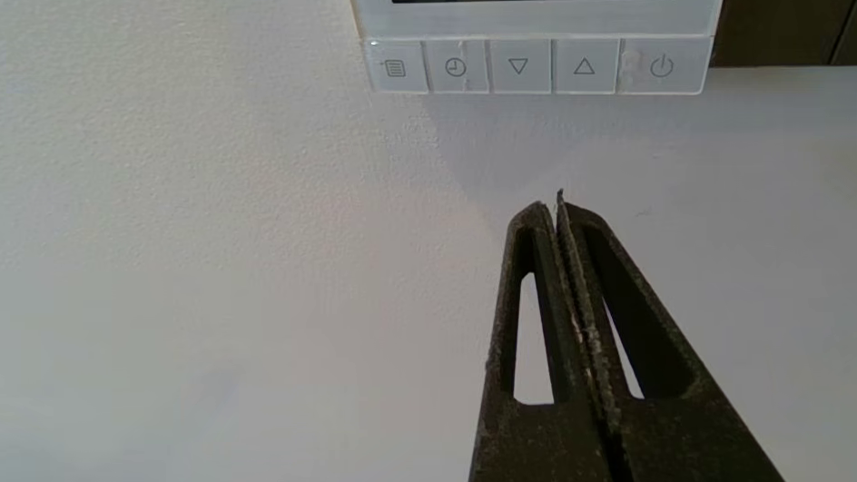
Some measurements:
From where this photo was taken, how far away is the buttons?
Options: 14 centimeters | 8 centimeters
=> 14 centimeters
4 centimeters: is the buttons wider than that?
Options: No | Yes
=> No
